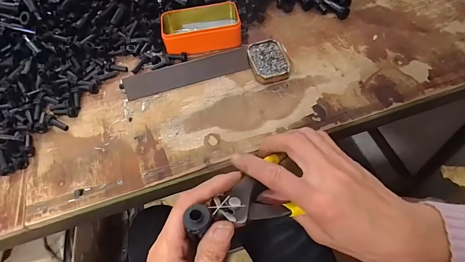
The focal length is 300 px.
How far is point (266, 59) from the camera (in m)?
0.519
